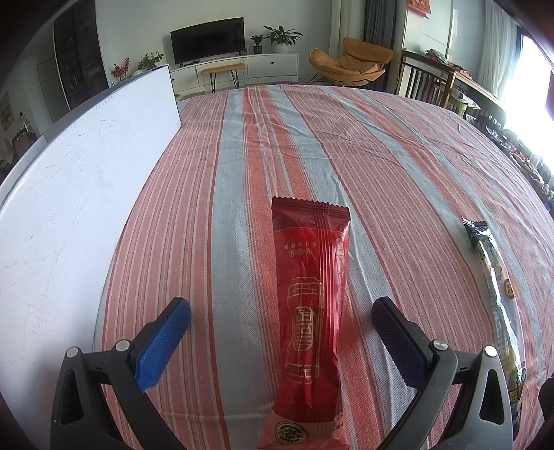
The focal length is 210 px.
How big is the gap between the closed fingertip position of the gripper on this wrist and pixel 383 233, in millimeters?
84

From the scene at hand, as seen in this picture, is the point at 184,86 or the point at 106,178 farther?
the point at 184,86

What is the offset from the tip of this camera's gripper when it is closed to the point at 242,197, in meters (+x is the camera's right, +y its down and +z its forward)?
(-0.029, -0.066, 0.031)

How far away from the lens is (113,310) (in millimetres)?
104

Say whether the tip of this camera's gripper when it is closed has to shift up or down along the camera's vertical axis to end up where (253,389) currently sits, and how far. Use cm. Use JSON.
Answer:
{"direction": "down", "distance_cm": 4.0}

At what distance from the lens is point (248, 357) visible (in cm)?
9.5

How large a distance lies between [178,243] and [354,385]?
0.140m

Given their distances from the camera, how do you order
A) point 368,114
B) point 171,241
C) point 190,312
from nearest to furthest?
point 190,312 → point 171,241 → point 368,114

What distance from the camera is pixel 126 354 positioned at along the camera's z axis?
0.054 meters

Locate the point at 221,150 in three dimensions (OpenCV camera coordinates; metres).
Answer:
(-0.061, -0.091, 0.203)

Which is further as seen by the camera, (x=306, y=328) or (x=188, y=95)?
(x=188, y=95)

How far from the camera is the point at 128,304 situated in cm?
10.8

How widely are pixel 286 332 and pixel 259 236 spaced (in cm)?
7.2

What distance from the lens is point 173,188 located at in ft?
0.563

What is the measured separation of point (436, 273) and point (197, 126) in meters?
0.314

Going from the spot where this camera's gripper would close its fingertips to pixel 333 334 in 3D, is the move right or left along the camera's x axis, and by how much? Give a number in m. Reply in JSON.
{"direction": "right", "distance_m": 0.021}

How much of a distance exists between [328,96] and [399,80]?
2158mm

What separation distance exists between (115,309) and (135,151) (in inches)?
5.65

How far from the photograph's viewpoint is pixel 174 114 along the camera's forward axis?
8.81 inches

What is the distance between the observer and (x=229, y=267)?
0.413 ft

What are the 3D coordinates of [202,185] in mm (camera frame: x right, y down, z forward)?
(-67, -45, 172)

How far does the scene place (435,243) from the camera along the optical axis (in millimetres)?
135

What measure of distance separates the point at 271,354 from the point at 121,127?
0.681 ft

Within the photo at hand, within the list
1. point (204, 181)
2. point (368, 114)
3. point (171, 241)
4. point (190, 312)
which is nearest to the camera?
point (190, 312)

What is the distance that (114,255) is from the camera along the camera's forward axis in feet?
0.426

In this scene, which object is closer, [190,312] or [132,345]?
[132,345]

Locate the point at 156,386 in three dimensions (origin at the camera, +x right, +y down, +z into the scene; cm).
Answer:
(-6.8, 8.2, 8.1)
